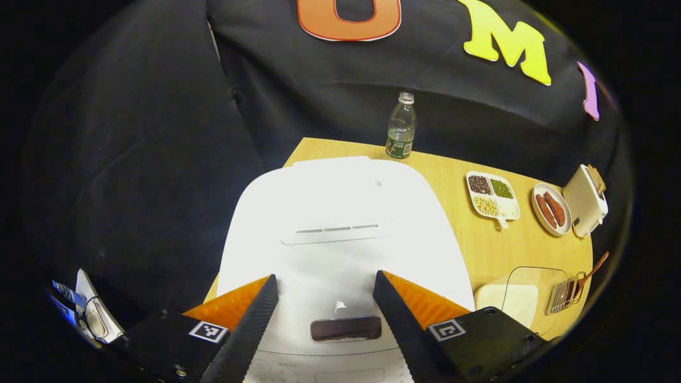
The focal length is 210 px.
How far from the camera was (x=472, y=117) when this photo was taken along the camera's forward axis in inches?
19.11

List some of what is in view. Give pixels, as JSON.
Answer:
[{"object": "wooden spoon", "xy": [594, 268]}, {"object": "white rice cooker", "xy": [334, 218]}]

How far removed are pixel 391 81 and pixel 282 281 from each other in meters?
0.542

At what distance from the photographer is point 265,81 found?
1.603 feet

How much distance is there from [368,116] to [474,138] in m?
0.353

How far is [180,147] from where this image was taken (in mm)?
447

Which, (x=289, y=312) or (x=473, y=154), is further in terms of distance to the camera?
(x=473, y=154)

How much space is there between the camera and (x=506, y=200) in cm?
37.2

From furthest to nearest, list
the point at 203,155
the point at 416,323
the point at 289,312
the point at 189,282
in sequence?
1. the point at 189,282
2. the point at 203,155
3. the point at 289,312
4. the point at 416,323

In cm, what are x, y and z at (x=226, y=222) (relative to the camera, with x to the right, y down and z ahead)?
(-44.5, 13.8, 70.8)

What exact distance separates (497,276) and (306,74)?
67.7 centimetres

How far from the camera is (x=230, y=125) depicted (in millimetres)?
559

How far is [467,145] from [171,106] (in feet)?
2.920

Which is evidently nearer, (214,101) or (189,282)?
(214,101)

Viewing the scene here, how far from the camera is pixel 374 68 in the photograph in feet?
1.416

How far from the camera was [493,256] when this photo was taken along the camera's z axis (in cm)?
28.7

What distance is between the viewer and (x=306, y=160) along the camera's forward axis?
52.5 cm

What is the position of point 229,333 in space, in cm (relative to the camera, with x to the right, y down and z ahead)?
(-5.1, 7.5, 6.3)
